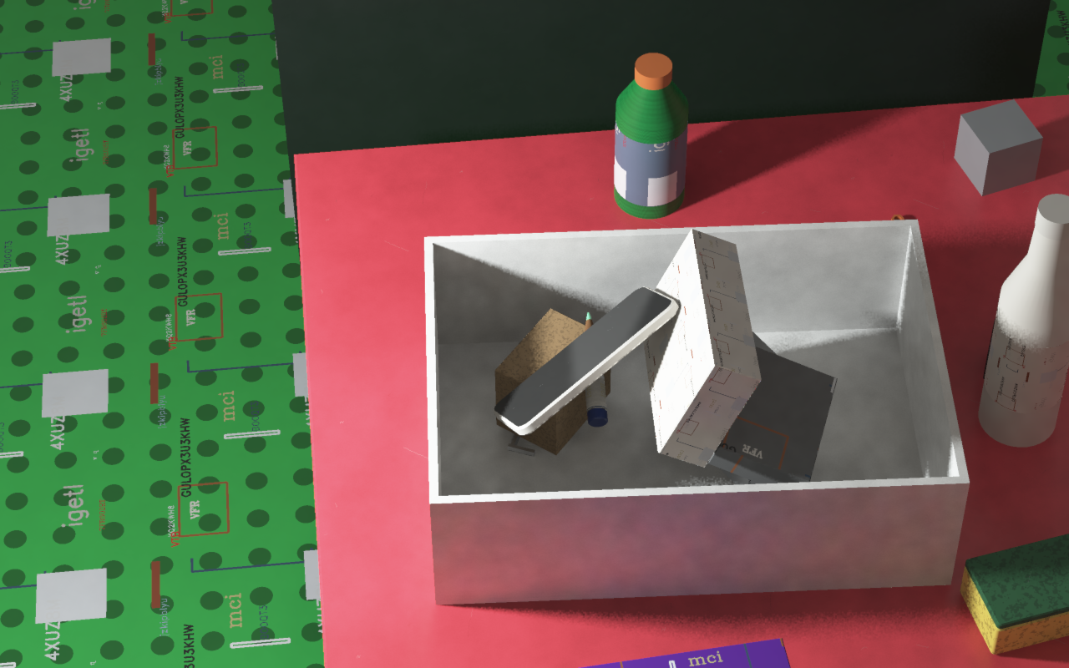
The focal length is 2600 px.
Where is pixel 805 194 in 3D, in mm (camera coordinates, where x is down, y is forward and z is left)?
(-117, 2192, -228)

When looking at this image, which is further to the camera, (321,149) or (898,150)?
(321,149)

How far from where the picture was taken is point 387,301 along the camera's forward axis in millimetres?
2114

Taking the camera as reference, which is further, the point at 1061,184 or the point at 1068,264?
the point at 1061,184

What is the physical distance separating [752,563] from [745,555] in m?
0.011

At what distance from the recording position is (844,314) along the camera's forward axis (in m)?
2.072

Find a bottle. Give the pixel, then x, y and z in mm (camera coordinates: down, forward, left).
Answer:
(1031, 336), at (2, 1914, -365)

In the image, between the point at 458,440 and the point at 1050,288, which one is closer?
the point at 1050,288

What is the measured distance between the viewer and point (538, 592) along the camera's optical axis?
1904 millimetres

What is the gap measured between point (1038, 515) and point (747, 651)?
0.910ft

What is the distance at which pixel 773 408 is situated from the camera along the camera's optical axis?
189.1 centimetres

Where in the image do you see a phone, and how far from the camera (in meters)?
[585,360], 1.903 meters

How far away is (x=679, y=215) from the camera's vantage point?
2176mm

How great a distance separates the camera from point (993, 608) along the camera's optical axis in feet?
6.095

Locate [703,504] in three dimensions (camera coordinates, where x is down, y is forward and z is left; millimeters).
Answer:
(120, 1835, -119)

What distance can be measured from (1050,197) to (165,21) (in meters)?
1.726

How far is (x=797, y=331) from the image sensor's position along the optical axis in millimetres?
2084

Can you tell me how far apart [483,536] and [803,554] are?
0.234 metres

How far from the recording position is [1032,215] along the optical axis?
2.174 m
